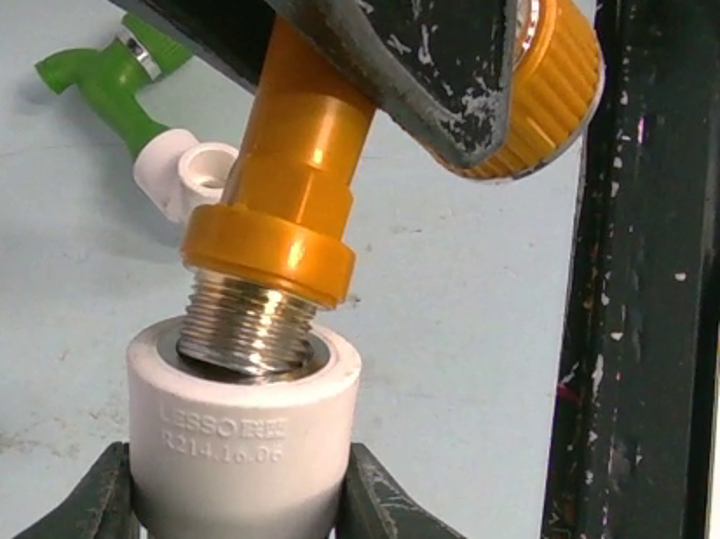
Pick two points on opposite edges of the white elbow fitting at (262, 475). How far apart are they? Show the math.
Physical size ≈ 3.4 cm
Edges: (131, 467), (341, 480)
Size in pixels = √((341 − 131)² + (480 − 467)²) = 210 px
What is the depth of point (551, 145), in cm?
13.9
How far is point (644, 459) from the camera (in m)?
0.320
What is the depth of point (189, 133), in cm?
40.5
